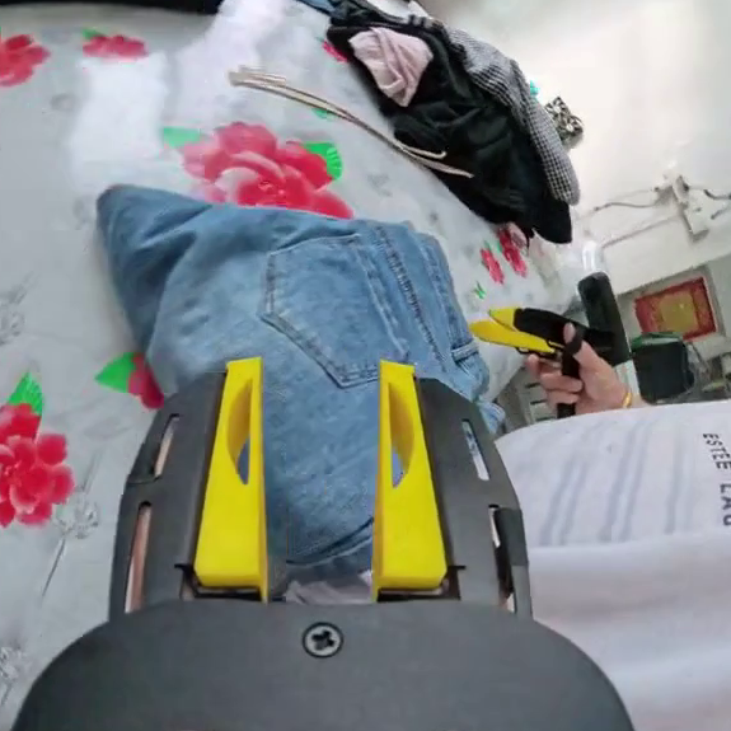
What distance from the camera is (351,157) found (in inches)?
17.56

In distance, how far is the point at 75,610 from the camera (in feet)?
0.463

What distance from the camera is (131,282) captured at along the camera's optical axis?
0.617ft

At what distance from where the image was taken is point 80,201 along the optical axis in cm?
20.4

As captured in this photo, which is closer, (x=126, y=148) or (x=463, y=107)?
(x=126, y=148)

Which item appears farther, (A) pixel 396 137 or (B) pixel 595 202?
(B) pixel 595 202

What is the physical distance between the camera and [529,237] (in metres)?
0.881

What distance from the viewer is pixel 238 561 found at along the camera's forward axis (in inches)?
2.39

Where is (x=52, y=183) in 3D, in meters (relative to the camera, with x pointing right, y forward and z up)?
(-0.241, 0.189, 0.143)

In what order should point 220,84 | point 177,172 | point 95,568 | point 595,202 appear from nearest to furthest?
point 95,568 < point 177,172 < point 220,84 < point 595,202

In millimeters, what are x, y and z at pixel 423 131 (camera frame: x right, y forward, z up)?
(114, 566, 421)

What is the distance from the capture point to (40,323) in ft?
0.571

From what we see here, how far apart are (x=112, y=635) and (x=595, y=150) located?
206.9cm

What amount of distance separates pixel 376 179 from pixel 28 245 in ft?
1.411

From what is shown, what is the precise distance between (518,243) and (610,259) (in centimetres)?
104.1

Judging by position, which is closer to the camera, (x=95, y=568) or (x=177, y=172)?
(x=95, y=568)

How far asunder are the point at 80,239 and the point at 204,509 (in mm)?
251

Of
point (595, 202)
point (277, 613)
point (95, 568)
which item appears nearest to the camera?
point (277, 613)

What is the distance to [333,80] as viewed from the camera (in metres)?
0.498

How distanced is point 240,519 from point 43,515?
0.196 m

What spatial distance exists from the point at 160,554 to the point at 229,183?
0.336 meters

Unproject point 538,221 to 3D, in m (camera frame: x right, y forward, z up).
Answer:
(0.451, 0.826, 0.365)

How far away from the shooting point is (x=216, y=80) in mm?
328
